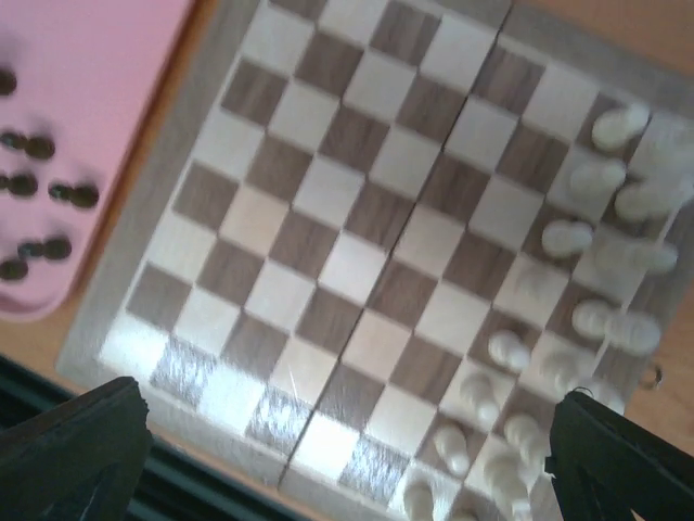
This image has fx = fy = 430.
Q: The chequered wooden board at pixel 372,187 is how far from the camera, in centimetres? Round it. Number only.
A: 22
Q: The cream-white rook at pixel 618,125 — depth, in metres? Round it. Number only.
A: 0.20
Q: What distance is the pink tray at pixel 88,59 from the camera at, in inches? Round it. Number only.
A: 10
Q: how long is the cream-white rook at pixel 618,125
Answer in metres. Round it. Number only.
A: 0.03
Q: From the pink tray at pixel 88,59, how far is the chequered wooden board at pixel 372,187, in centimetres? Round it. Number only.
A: 19
